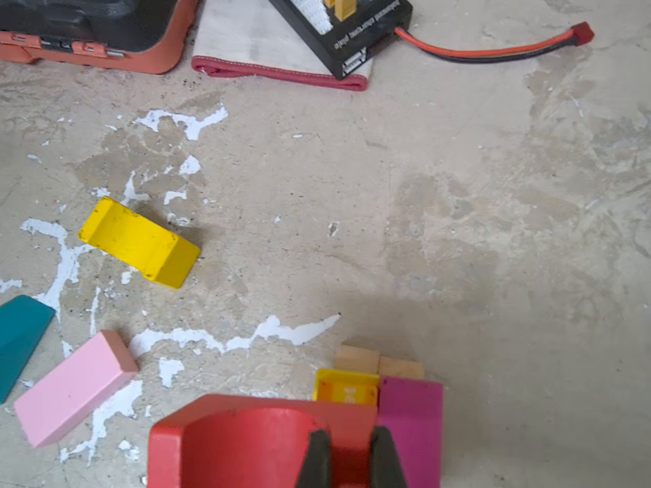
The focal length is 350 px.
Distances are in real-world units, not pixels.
The segment joining pixel 212,86 and pixel 514,317 has a length of 10.1 inches.
Between pixel 416,176 and pixel 236,169, the distance is 4.9 inches.
From the lens, pixel 416,176 is about 9.2 inches away.
When pixel 514,317 and pixel 236,169 are compared by camera distance, the farther is pixel 236,169.
The picture puts pixel 421,247 at a depth of 8.7 inches.
Measured from the camera, pixel 333,366 is 8.2 inches away.
The depth of pixel 625,117 is 9.0 inches.
The camera depth at pixel 212,86 is 10.7 inches.
